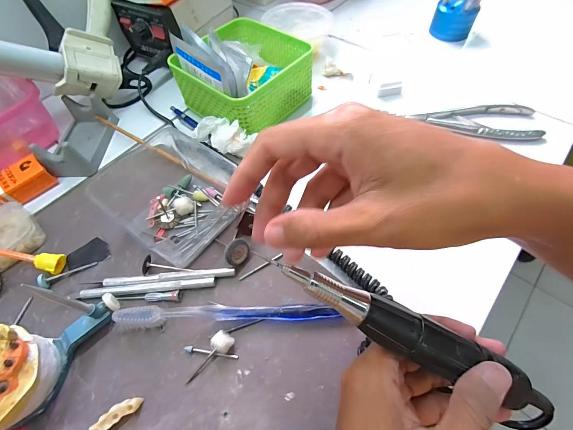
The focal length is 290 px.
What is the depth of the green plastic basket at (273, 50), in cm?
35.8
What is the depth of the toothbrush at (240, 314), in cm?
23.5
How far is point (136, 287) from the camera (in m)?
0.248
